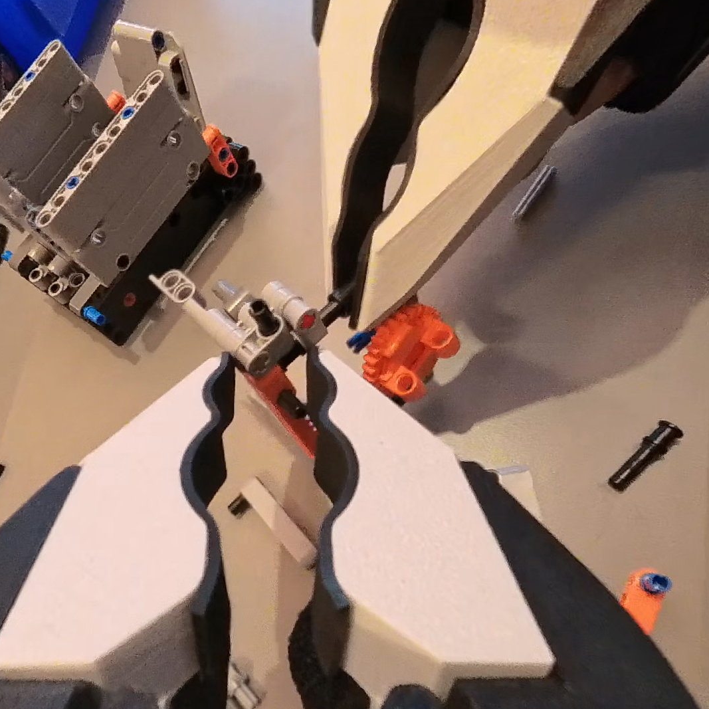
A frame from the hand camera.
Depth comparison of the orange gear @ 410,349 and the spot at pixel 701,181: the farther is the spot at pixel 701,181.
The camera sees the spot at pixel 109,61 at a depth of 13.2 inches.
Relative to the camera, the spot at pixel 198,576 sits at a depth of 2.7 inches.
The range from the camera to the spot at pixel 494,426 is 7.5 inches.
The estimated depth of the spot at pixel 88,6 from the camera is 13.6 inches.
The distance from the camera to the spot at pixel 608,610 is 2.8 inches.
